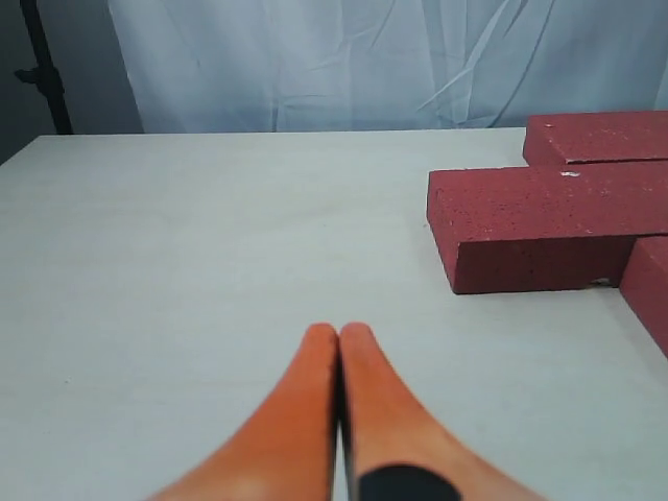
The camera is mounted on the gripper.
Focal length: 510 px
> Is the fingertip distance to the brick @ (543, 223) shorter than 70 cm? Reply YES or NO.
YES.
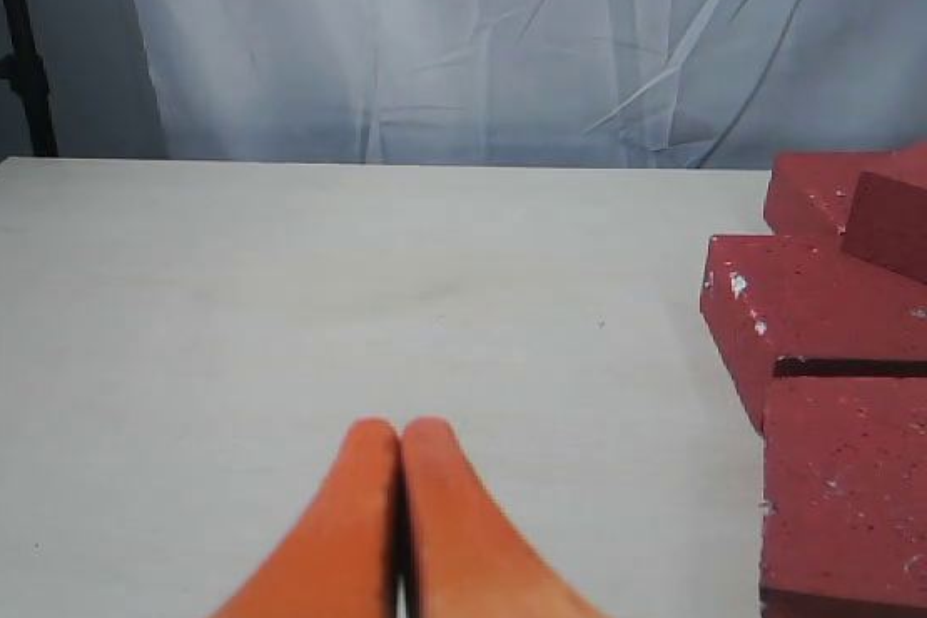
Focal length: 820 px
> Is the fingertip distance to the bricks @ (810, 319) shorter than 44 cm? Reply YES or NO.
YES.
